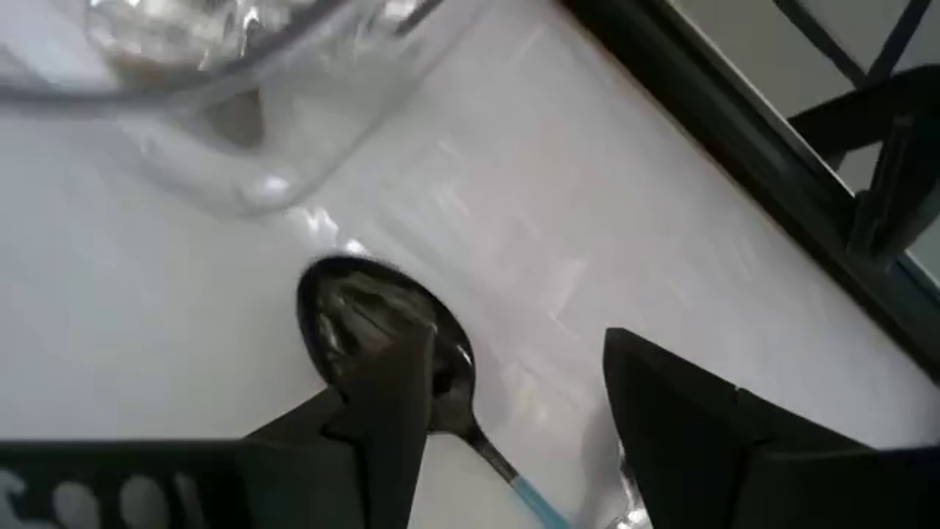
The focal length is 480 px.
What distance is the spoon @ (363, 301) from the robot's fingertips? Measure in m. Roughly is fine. 0.06 m
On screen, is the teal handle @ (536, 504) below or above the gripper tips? below
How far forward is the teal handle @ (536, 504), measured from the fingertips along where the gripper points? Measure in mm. 30 mm
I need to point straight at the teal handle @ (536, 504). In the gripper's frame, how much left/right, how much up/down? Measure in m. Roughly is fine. right: 0.01 m, then down: 0.08 m
